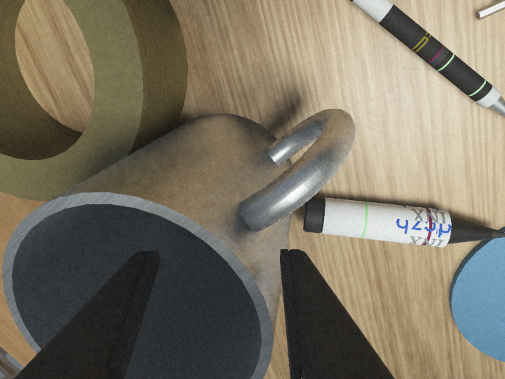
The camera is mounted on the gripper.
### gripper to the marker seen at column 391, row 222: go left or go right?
right

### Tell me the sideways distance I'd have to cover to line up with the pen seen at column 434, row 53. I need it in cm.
8.4 to the right

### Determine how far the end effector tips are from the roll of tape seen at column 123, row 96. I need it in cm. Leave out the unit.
7.6

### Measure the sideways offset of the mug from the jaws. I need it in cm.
2.1 to the left

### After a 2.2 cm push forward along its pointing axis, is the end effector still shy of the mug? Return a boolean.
true

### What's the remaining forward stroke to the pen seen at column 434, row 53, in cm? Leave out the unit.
8.2

